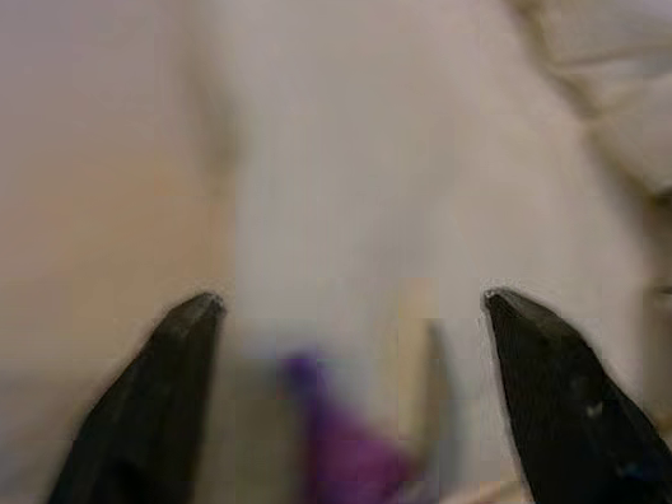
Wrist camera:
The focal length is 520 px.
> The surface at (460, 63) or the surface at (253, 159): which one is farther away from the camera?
surface at (460, 63)
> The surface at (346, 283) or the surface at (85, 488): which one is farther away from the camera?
surface at (346, 283)
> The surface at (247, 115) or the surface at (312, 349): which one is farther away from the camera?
surface at (247, 115)
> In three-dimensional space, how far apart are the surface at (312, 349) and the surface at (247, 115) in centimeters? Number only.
7.2
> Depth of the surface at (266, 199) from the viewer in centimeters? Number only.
14.3
